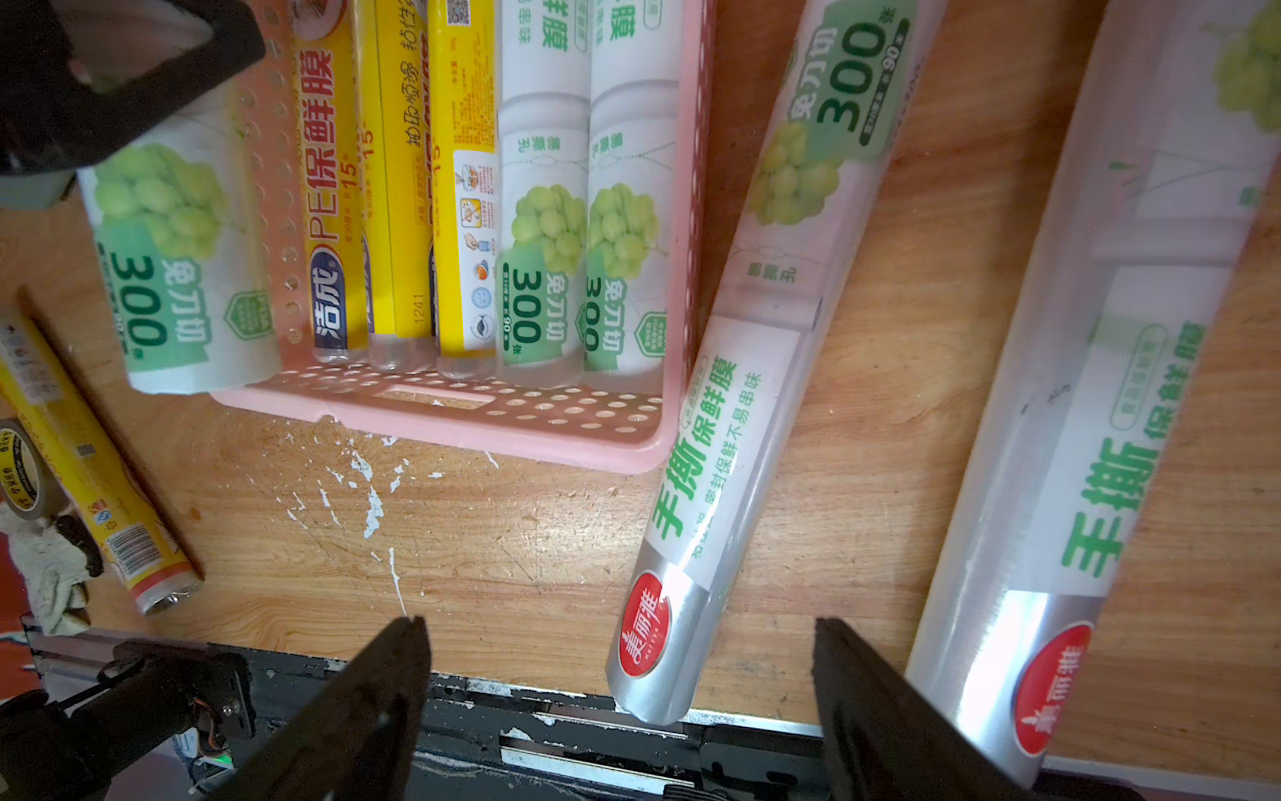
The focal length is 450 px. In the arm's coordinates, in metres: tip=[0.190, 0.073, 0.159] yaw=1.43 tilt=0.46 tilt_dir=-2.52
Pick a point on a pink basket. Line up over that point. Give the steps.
Pink basket: pixel (450, 409)
Going straight down, the gripper lands at: (707, 487)
Error right in the picture ≈ -0.109 m
Error up in the picture ≈ 0.029 m
Picture right, in the arm's axes = (cos(yaw), sin(yaw)) = (cos(1.43), sin(1.43)) = (0.140, 0.990)
Picture up, in the arm's axes = (-sin(yaw), cos(yaw)) = (-0.990, 0.140)
Move = error right · picture right + error up · picture up = -0.109 · (0.140, 0.990) + 0.029 · (-0.990, 0.140) = (-0.044, -0.104) m
New position = tip + move = (0.190, 0.073) + (-0.044, -0.104) = (0.146, -0.031) m
Distance to move = √((-0.044)² + (-0.104)²) = 0.113 m
Lined up before the move (within 0.02 m)? 0.113 ≥ 0.02, so no
